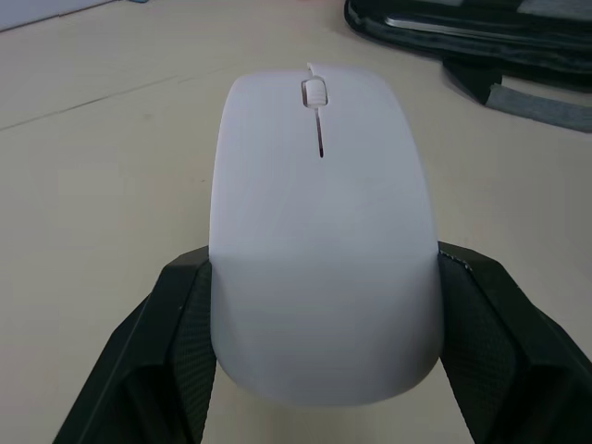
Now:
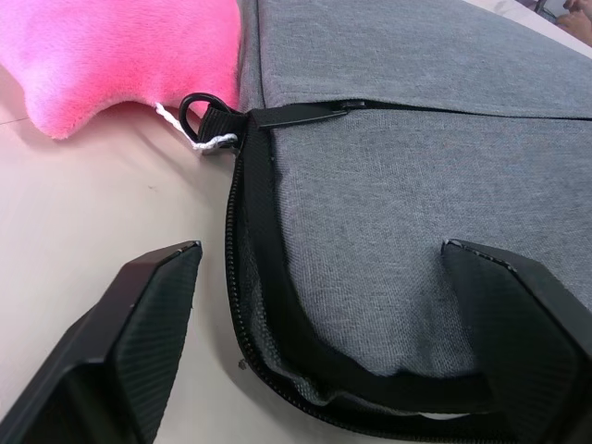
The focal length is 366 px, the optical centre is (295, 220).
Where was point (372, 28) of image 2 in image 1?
out of view
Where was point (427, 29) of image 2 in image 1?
out of view
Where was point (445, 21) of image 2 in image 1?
out of view
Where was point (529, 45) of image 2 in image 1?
out of view
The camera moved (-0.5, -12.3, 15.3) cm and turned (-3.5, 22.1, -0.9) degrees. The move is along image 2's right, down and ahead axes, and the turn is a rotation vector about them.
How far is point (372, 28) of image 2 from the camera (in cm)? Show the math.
In image 1: out of view, so can't triangulate
Estimated depth ≈ 17.8 cm
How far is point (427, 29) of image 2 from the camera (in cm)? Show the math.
In image 1: out of view, so can't triangulate
Estimated depth ≈ 18.6 cm
